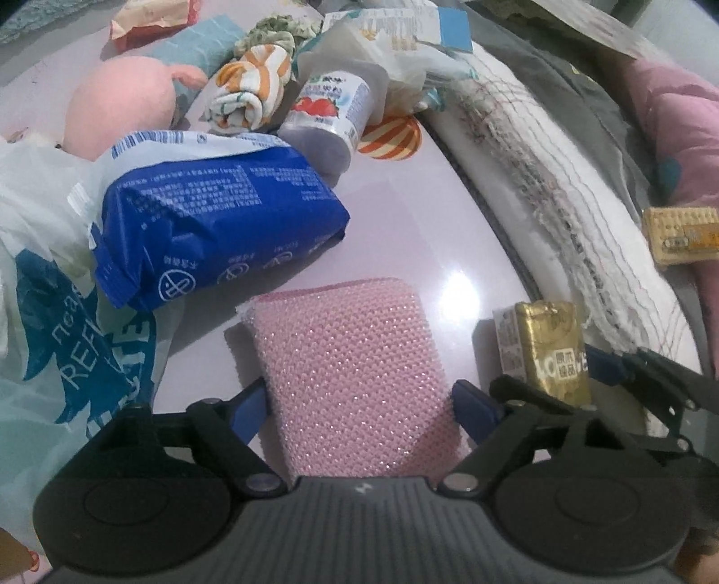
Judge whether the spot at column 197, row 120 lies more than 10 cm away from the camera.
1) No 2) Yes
2
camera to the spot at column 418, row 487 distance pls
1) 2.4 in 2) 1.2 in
1
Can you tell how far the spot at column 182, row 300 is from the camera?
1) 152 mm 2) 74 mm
1
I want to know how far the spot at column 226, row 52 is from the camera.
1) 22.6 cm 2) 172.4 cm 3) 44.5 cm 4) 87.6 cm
1
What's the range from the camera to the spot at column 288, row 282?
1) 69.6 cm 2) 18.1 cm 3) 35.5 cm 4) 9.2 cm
2
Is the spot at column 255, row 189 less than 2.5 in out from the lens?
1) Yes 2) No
2
